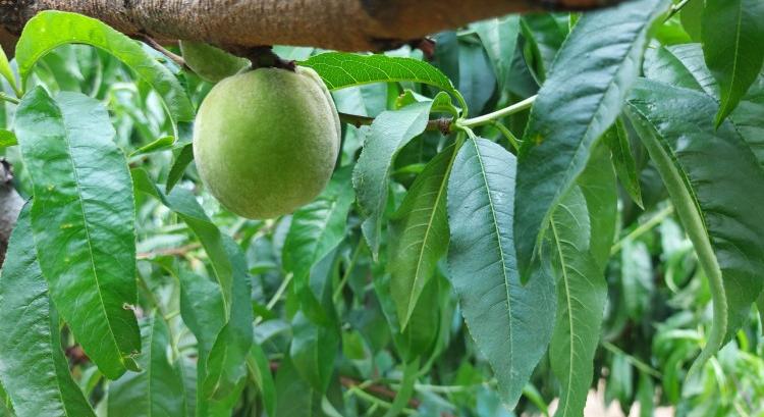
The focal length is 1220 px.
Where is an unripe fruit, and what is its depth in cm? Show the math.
Position in the image: (267, 141)
Edges: (225, 206), (313, 70)
Size in the image = √((313 - 225)² + (206 - 70)²) = 162 px
True size ≈ 5.4 cm
Distance from the camera = focal length × true size / size in the image = 1220 × 5.4 / 162 = 40.7 cm
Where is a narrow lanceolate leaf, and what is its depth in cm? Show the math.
Position in the image: (83, 221)
Edges: (58, 97), (115, 378)
Size in the image = √((115 - 58)² + (378 - 97)²) = 287 px
True size ≈ 8.8 cm
Distance from the camera = focal length × true size / size in the image = 1220 × 8.8 / 287 = 37.4 cm
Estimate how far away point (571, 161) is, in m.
0.336
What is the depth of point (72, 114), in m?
0.396
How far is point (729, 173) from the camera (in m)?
0.394
